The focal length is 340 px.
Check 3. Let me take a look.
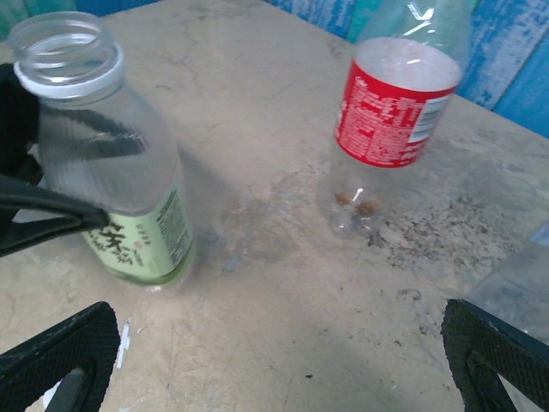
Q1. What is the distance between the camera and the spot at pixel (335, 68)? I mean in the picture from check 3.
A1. 542 mm, roughly.

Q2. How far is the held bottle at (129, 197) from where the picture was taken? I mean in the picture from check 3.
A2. About 182 mm.

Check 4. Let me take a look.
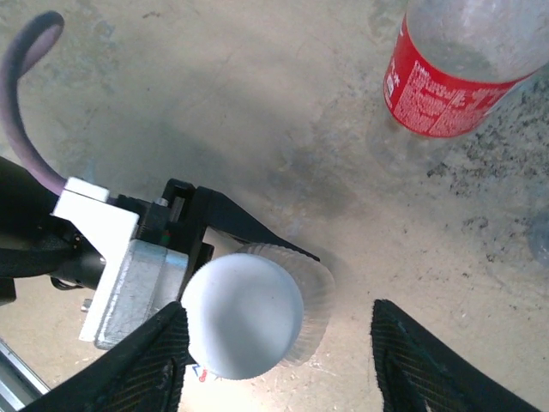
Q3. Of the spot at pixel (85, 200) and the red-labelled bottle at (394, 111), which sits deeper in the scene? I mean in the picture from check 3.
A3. The red-labelled bottle at (394, 111) is further away.

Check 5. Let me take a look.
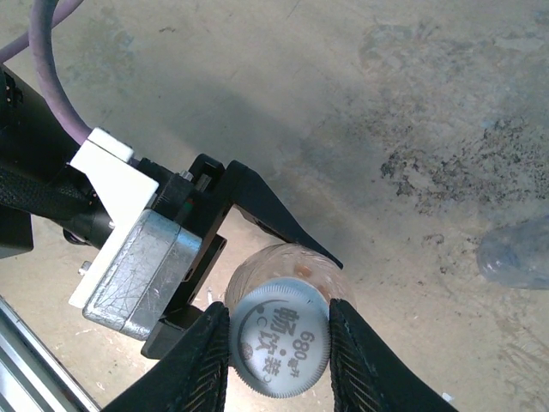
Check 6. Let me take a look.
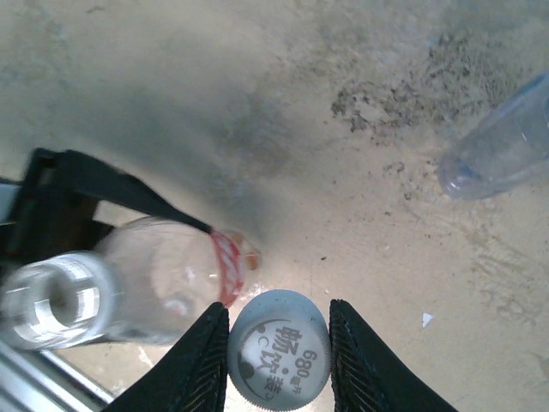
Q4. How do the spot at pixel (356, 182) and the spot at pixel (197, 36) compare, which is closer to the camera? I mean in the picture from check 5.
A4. I'd say the spot at pixel (356, 182).

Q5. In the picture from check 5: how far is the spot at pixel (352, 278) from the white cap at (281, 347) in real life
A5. That's roughly 265 mm.

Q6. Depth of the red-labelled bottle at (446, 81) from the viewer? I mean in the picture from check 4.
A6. 158 mm.

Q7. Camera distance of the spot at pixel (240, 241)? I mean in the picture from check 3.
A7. Looks like 323 mm.

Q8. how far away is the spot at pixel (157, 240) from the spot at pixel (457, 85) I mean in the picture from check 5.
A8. About 387 mm.

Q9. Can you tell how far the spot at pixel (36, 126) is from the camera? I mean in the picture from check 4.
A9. I'd say 378 mm.

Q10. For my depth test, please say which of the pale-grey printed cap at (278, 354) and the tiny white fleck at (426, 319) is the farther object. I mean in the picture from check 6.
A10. The tiny white fleck is further.

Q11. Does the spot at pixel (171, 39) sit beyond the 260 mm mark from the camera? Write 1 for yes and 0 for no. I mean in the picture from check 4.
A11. 1

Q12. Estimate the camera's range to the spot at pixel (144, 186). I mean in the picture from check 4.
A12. Approximately 346 mm.

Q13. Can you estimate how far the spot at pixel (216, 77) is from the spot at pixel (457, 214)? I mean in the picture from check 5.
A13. About 317 mm apart.

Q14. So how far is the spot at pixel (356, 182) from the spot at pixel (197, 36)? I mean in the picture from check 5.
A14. My estimate is 274 mm.

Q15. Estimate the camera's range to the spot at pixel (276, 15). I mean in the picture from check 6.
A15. Somewhere near 382 mm.

